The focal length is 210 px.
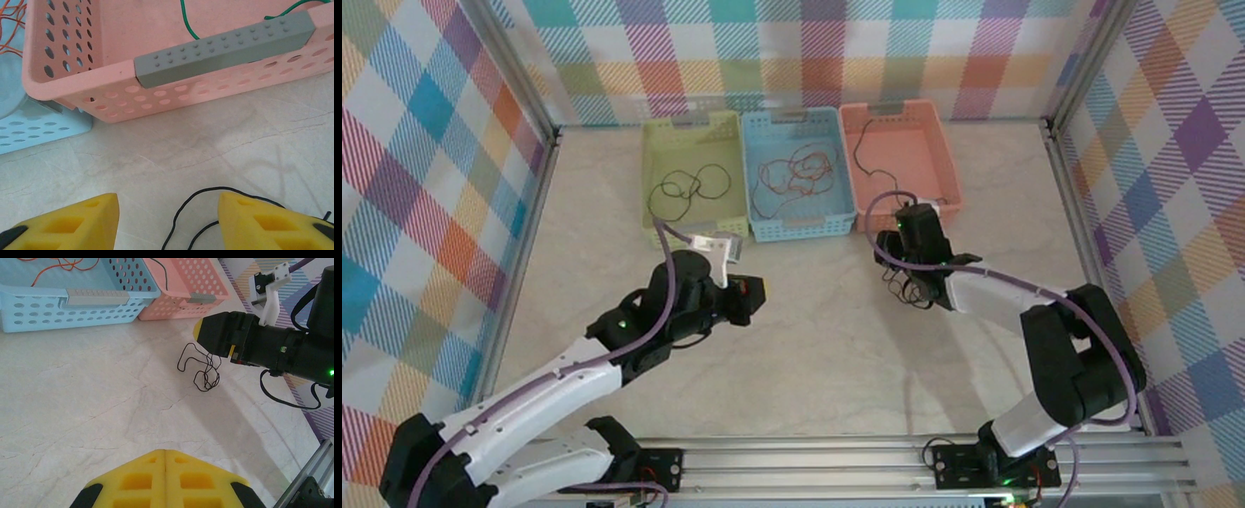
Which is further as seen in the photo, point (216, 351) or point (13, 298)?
point (216, 351)

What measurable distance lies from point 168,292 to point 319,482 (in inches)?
21.86

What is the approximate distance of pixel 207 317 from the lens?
11.45 inches

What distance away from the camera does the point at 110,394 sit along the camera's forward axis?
28.8 centimetres

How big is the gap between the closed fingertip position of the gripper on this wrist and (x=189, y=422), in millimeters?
257

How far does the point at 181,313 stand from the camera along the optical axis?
0.420 metres

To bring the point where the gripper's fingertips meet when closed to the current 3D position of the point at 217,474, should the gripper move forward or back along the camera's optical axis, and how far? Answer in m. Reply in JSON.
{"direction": "back", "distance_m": 0.025}

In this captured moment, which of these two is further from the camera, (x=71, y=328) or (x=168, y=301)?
(x=168, y=301)

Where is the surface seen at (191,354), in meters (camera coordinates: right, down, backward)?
(0.056, -0.060, -0.420)

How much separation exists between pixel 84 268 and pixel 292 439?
582 mm

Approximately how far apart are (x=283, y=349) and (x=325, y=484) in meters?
0.454

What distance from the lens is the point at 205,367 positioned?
16.84 inches

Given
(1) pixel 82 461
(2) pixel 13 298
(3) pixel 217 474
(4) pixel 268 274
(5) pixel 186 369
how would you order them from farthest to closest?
(5) pixel 186 369 → (4) pixel 268 274 → (1) pixel 82 461 → (2) pixel 13 298 → (3) pixel 217 474

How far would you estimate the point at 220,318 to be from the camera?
277mm

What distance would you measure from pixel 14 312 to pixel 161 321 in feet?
0.831

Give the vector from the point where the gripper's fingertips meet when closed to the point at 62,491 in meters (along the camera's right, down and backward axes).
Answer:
(-0.108, 0.079, -0.122)

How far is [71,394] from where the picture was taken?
0.852 feet

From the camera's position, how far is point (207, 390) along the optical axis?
1.311 ft

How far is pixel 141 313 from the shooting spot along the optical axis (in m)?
0.362

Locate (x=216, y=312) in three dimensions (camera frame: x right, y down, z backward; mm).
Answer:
(140, -191, -547)

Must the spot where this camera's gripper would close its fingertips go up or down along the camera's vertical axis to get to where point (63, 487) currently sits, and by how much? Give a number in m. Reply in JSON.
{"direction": "down", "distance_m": 0.076}

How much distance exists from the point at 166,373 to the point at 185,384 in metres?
0.041

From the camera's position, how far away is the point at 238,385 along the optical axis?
0.466m

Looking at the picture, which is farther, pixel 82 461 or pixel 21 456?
pixel 82 461

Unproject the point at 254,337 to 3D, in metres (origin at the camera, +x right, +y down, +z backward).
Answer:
(0.120, -0.061, -0.270)

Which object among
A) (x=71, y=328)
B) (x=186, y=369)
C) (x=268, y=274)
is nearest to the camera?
(x=268, y=274)
